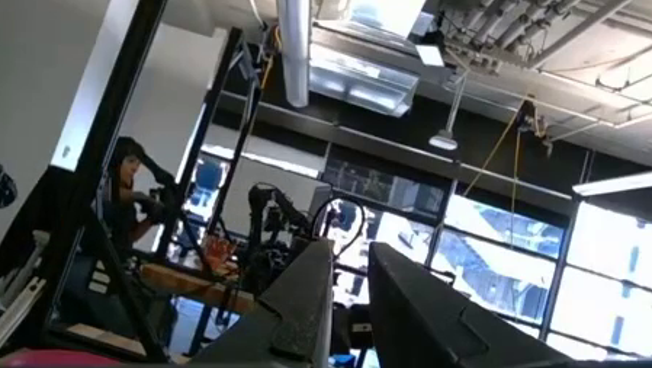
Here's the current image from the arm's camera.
depth reading for the point at (x=443, y=202)	14.7 feet.
the point at (x=386, y=165) vs the point at (x=504, y=48) closest	The point at (x=504, y=48).
the point at (x=177, y=60) depth from viewpoint	13.8 feet.
camera range gap the point at (x=614, y=233) over the point at (x=54, y=9)	1.8 feet.
